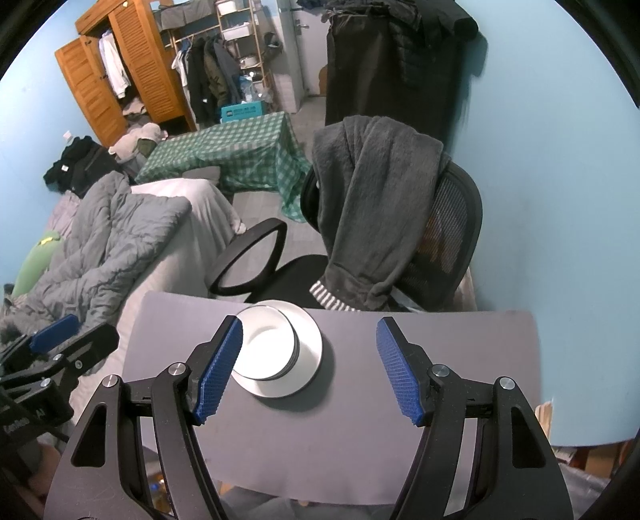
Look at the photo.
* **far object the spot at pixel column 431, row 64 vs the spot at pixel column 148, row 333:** the spot at pixel column 431, row 64
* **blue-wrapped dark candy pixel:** not found
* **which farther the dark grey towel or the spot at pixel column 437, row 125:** the spot at pixel column 437, row 125
